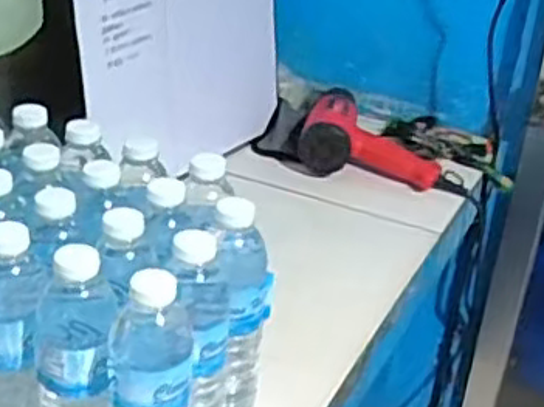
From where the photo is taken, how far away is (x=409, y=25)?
1342mm

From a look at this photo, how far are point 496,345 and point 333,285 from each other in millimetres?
652

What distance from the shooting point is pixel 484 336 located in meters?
1.625

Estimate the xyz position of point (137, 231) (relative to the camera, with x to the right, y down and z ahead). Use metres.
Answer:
(-0.101, 0.021, 0.657)

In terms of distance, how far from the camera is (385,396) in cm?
155.1

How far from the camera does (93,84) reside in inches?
39.54

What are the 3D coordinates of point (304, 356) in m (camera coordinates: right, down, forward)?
(0.042, 0.199, 1.140)

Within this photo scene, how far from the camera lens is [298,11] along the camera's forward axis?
1.319 metres

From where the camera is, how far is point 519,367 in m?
2.093

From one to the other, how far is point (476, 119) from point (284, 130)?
28.8 cm

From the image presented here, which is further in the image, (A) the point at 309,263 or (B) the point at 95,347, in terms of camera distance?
(A) the point at 309,263

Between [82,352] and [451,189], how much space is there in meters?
0.699

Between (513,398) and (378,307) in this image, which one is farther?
(513,398)

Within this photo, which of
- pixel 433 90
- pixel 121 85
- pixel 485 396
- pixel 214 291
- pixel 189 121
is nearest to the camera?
pixel 214 291

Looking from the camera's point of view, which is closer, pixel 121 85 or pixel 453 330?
pixel 121 85

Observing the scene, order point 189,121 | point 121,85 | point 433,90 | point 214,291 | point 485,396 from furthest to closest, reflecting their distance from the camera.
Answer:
1. point 485,396
2. point 433,90
3. point 189,121
4. point 121,85
5. point 214,291

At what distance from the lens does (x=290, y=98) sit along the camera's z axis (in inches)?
53.54

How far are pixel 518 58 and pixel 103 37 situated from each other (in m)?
0.575

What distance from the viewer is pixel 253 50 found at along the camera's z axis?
1.266m

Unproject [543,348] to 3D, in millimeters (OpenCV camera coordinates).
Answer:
(629, 339, 2080)

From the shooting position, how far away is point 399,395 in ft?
5.070

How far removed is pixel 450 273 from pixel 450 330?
111 millimetres

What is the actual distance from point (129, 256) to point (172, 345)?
0.083 meters
